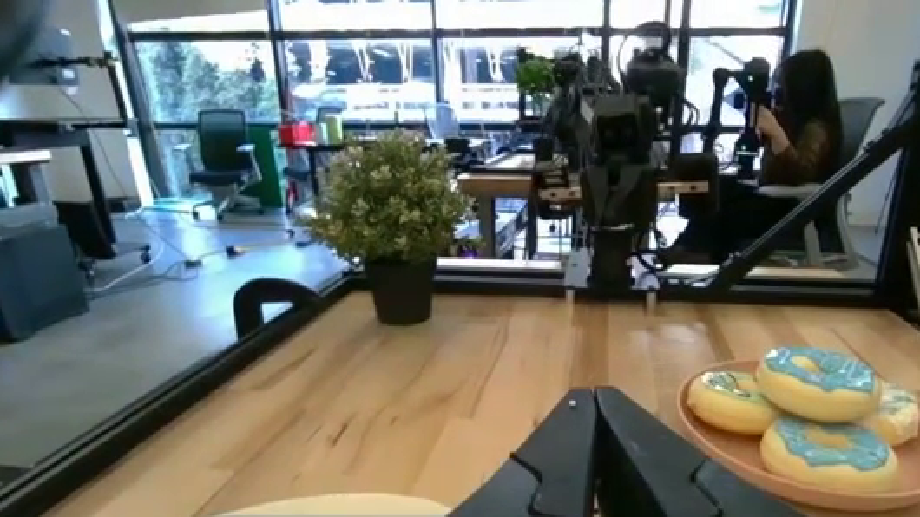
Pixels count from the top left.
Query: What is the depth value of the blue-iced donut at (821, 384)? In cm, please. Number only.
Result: 38.1
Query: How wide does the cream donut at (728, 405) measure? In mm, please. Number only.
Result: 65
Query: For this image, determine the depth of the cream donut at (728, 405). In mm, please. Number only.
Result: 415
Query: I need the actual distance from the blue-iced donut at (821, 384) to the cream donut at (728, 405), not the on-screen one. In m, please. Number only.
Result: 0.066
